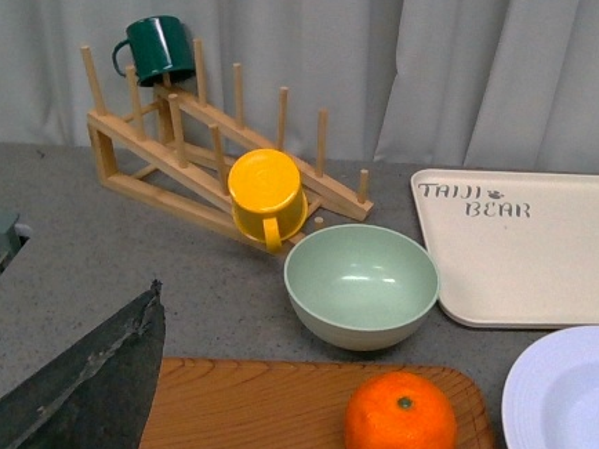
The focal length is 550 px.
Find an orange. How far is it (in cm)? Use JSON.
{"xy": [399, 415], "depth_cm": 34.2}
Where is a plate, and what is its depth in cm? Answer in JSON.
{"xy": [574, 423], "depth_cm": 42.6}
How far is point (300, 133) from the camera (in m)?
0.747
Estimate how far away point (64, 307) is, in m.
0.510
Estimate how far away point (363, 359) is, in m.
0.476
